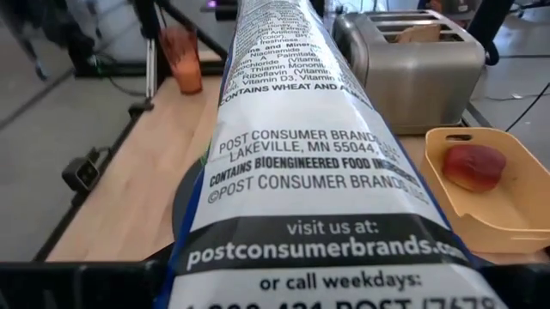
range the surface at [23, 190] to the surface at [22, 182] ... 79 millimetres.
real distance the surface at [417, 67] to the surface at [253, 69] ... 478 millimetres.
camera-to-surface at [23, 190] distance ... 1623 millimetres.
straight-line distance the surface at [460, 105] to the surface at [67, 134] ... 2385 millimetres.
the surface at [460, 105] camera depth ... 534 millimetres.
